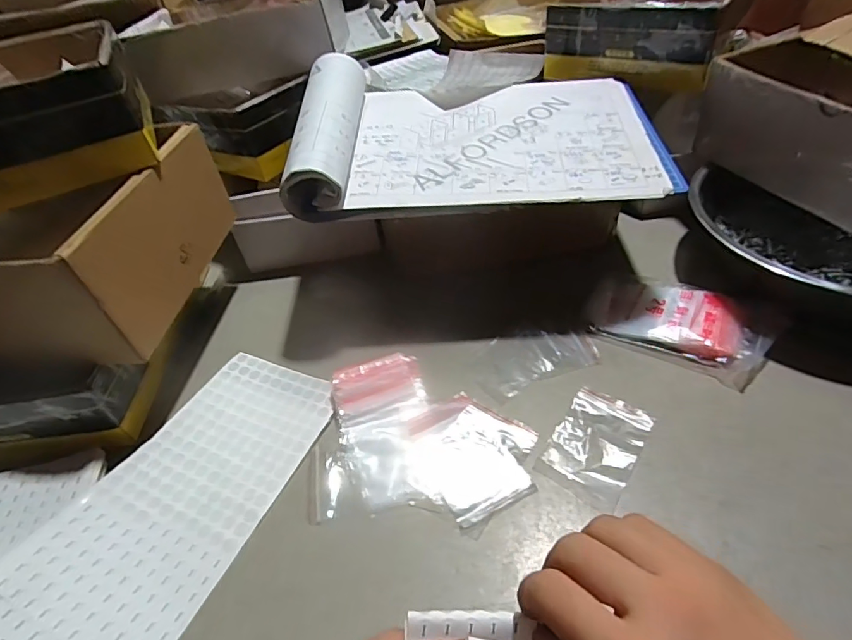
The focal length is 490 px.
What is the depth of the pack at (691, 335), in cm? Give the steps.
Endpoints: (595, 292), (766, 361)
True size ≈ 16.5 cm
Size in pixels = √((766 − 595)² + (361 − 292)²) = 184 px
Distance = focal length × true size ÷ size in pixels = 490 × 16.5 ÷ 184 = 43.9 cm
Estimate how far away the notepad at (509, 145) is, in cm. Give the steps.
Endpoints: (279, 184), (687, 181)
True size ≈ 37.3 cm
Size in pixels = √((687 − 279)² + (184 − 181)²) = 408 px
Distance = focal length × true size ÷ size in pixels = 490 × 37.3 ÷ 408 = 44.8 cm
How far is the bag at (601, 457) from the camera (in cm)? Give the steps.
Endpoints: (623, 400), (574, 493)
True size ≈ 7.9 cm
Size in pixels = √((623 − 574)² + (493 − 400)²) = 105 px
Distance = focal length × true size ÷ size in pixels = 490 × 7.9 ÷ 105 = 36.9 cm
